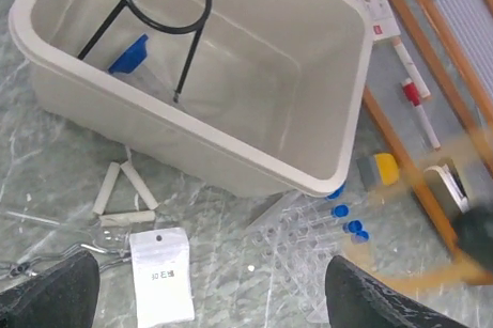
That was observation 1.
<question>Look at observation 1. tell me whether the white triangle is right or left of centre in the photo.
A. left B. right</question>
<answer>A</answer>
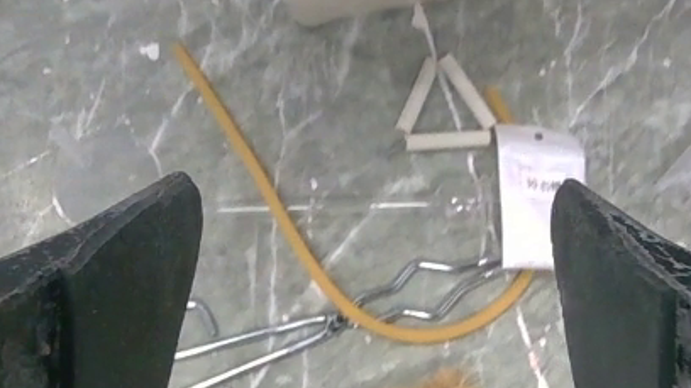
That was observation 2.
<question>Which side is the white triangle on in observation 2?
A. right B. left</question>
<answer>A</answer>
